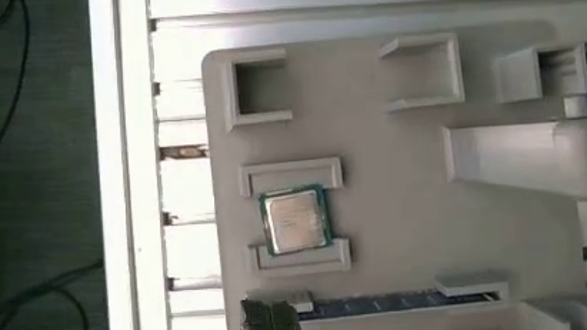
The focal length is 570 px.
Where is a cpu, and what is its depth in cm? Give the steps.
Position in the image: (294, 220)
Edges: (265, 226), (328, 213)
Size in pixels = √((328 - 265)² + (226 - 213)²) = 64 px
Physical size ≈ 3.7 cm
Distance from the camera = focal length · physical size / size in pixels = 570 · 3.7 / 64 = 33.0 cm
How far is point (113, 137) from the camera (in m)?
0.347
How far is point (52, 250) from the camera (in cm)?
117.6
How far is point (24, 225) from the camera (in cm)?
117.7
